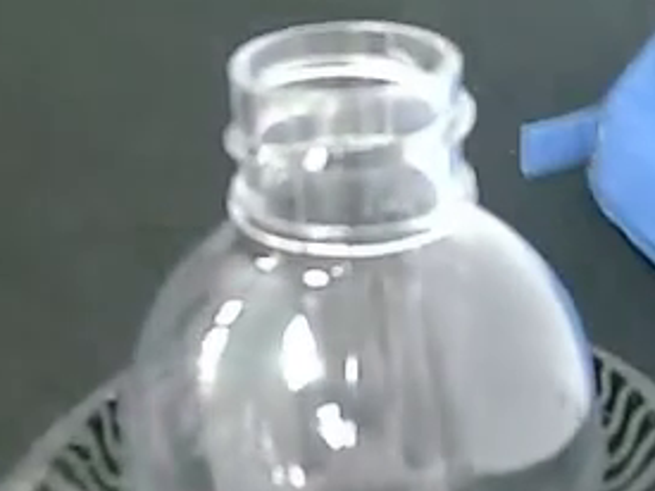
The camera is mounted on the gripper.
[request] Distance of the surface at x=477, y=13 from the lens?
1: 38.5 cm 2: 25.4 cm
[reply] 1: 38.5 cm
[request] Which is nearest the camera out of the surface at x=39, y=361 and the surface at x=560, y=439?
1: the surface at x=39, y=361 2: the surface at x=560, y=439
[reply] 2: the surface at x=560, y=439
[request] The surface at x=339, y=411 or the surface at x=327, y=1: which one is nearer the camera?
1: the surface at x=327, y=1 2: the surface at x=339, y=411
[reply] 2: the surface at x=339, y=411
